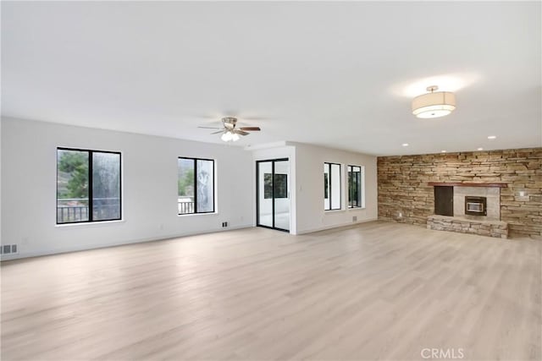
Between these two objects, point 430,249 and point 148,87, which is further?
point 430,249

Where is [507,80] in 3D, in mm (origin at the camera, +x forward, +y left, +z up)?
(2762, -2483, 1048)

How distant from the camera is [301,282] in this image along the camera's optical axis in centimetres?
364

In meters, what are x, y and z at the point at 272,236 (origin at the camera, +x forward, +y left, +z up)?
(6.72, -0.03, -1.43)

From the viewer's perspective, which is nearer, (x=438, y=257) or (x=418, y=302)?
(x=418, y=302)

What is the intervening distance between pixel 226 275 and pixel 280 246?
1.97 metres

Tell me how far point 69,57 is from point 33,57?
1.03 feet

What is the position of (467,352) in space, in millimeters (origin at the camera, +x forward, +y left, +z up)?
(2186, -1634, -1427)

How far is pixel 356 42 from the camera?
6.74 feet

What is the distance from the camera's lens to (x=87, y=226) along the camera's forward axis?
17.5ft

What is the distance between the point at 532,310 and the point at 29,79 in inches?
235

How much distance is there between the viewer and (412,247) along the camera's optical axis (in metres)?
5.71

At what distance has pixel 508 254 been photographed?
5.17 metres

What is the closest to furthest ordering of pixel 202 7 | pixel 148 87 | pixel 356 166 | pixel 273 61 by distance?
pixel 202 7, pixel 273 61, pixel 148 87, pixel 356 166

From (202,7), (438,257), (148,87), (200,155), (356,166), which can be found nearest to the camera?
(202,7)

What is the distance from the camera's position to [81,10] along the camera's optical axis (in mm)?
1688

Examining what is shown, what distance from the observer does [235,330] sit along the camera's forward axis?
248 cm

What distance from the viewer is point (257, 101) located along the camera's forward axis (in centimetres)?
350

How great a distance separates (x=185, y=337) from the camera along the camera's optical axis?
2.37 m

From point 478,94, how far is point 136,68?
3.85 metres

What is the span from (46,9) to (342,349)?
10.8 feet

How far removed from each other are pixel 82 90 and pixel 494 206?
982 cm
